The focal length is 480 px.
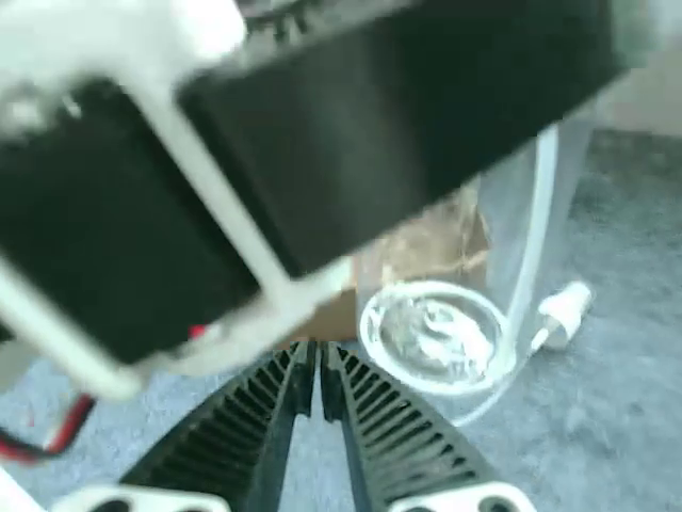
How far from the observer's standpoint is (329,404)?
0.372 feet

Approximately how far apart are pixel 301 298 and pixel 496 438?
194 millimetres

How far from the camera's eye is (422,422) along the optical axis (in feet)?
0.30

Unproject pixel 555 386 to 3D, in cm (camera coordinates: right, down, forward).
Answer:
(10.1, 6.5, 24.0)

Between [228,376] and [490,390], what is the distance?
15.4 centimetres

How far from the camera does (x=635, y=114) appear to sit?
43.1cm

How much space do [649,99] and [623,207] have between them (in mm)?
135

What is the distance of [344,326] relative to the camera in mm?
287

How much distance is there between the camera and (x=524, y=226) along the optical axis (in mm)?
356

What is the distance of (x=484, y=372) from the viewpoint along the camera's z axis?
0.26m

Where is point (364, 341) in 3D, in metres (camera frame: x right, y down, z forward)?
(0.007, 0.051, 0.287)

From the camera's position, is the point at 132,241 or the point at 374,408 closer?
the point at 132,241

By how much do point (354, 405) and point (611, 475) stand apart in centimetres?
15.8

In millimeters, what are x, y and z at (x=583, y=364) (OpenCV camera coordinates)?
(118, 55, 247)

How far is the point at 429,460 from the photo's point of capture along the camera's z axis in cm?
8.3

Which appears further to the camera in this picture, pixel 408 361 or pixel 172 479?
pixel 408 361

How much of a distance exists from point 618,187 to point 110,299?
0.39 metres

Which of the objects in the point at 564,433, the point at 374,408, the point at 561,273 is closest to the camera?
the point at 374,408

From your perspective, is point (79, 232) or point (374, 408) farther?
point (374, 408)

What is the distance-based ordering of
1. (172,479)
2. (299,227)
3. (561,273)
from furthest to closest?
(561,273), (172,479), (299,227)

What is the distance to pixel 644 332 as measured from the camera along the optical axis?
25.5cm

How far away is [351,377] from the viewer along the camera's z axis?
0.363ft

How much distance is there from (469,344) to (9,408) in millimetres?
282
